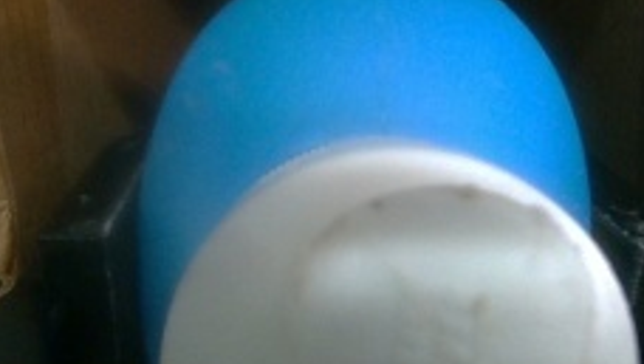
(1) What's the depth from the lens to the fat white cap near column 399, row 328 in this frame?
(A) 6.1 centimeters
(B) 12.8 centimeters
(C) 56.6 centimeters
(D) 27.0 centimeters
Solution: (A) 6.1 centimeters
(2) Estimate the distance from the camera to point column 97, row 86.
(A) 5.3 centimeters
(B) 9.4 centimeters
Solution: (B) 9.4 centimeters
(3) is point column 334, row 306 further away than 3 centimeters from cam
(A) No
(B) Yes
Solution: (B) Yes
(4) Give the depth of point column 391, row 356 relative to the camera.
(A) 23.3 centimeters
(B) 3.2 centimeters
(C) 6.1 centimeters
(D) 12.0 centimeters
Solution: (C) 6.1 centimeters
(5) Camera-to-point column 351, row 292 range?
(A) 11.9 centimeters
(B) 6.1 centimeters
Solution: (B) 6.1 centimeters
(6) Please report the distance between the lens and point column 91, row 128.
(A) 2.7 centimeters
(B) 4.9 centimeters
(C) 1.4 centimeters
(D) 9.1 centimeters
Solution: (D) 9.1 centimeters
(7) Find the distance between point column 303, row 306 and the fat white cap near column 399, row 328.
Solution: 1.0 centimeters
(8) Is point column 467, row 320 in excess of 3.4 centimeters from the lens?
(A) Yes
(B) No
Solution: (A) Yes
